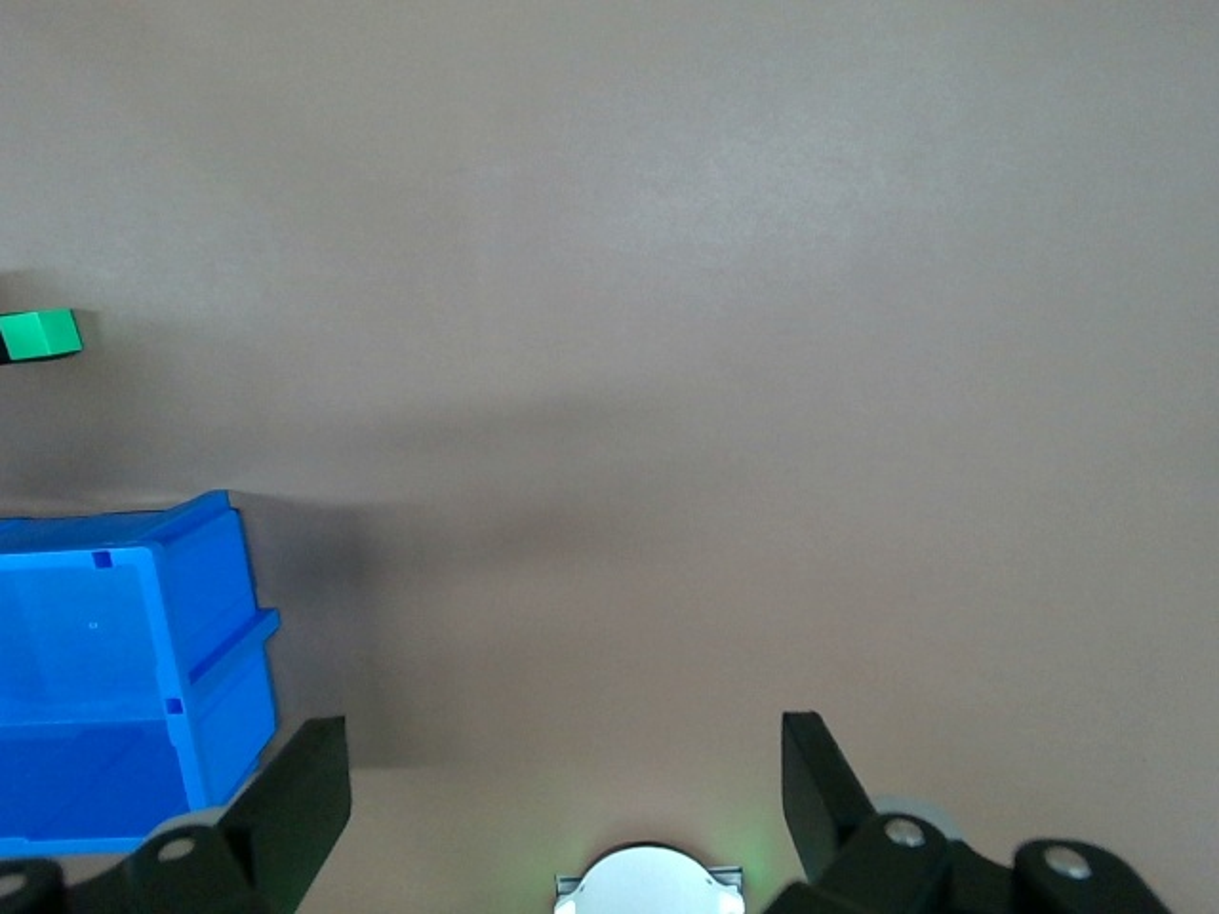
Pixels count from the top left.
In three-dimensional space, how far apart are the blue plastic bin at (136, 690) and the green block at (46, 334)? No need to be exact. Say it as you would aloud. three hundred forty-four millimetres
